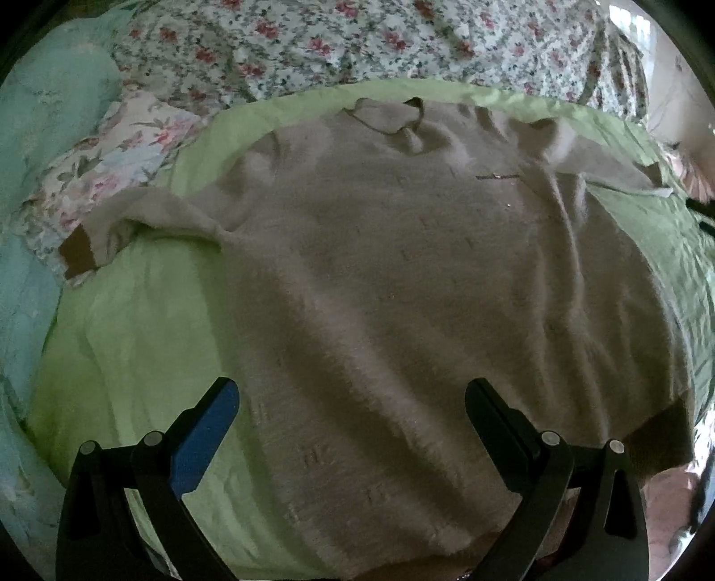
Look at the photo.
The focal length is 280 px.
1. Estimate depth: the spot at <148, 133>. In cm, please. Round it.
34 cm
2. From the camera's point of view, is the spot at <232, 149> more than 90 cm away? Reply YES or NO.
NO
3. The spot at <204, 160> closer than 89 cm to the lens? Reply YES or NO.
YES
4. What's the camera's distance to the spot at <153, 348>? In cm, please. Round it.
22 cm
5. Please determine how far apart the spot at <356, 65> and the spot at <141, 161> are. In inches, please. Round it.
18 in
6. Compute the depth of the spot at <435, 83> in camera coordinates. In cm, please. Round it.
42 cm
